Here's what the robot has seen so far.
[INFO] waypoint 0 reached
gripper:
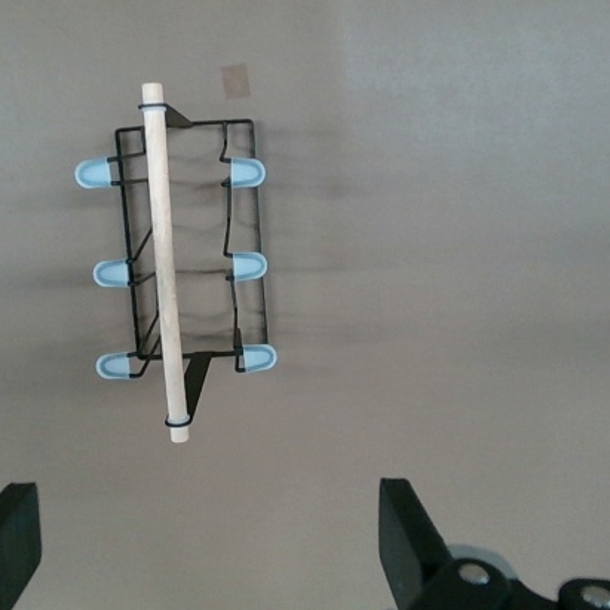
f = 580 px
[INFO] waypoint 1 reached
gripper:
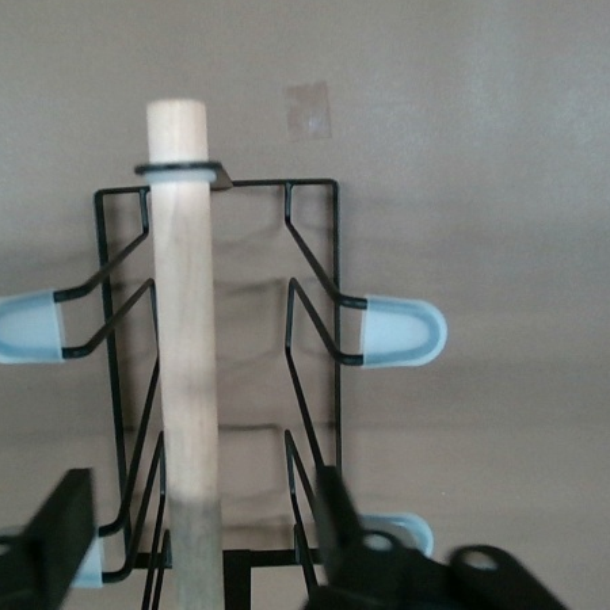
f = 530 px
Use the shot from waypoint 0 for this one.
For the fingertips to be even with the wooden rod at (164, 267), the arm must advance 213 millimetres.
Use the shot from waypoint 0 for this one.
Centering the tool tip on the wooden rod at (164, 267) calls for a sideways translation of 44 millimetres to the left.
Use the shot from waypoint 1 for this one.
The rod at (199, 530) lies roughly 31 millimetres from the fingertips.
